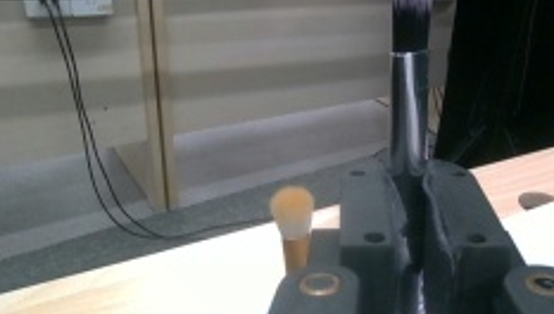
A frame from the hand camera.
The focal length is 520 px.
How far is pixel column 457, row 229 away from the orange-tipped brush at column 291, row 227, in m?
0.073 m.
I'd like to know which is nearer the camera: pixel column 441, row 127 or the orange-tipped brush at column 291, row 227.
The orange-tipped brush at column 291, row 227.
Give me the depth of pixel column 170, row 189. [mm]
1559 mm.
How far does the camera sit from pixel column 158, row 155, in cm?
148.9 cm.
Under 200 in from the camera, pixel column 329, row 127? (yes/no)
Yes.
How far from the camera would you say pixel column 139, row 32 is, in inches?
52.0 in.
